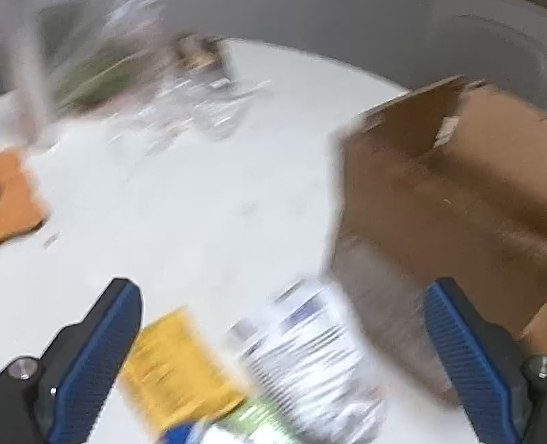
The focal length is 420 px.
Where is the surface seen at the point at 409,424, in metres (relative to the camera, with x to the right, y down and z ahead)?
(0.102, 0.160, 0.281)

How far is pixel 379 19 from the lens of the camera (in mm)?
1694

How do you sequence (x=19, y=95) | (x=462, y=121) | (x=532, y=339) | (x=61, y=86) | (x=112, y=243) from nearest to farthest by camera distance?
1. (x=532, y=339)
2. (x=462, y=121)
3. (x=112, y=243)
4. (x=19, y=95)
5. (x=61, y=86)

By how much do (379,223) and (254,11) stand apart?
4.233 ft

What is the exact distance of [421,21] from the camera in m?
1.876

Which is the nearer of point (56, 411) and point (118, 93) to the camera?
point (56, 411)

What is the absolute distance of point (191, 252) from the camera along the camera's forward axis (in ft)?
1.323

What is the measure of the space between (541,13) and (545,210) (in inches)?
68.63

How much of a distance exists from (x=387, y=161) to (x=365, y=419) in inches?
7.04

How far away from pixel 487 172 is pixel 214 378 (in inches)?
11.15

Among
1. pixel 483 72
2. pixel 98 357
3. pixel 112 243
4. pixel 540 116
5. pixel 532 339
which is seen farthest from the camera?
pixel 483 72

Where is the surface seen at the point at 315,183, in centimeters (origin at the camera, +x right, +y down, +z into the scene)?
(5.0, -4.5, 49.2)

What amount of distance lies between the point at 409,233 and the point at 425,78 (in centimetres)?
110.8

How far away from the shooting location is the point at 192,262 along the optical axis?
394 millimetres

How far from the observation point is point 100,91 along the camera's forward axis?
1.854 feet

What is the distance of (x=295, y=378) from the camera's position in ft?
0.889

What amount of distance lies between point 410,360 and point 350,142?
179 millimetres

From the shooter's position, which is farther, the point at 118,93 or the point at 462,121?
the point at 118,93

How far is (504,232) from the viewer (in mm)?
177

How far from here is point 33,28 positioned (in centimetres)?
41.9

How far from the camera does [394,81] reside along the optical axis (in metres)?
2.043

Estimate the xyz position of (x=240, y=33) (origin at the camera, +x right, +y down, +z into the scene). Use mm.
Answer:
(-118, -654, 1334)

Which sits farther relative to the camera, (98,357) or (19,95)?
(19,95)
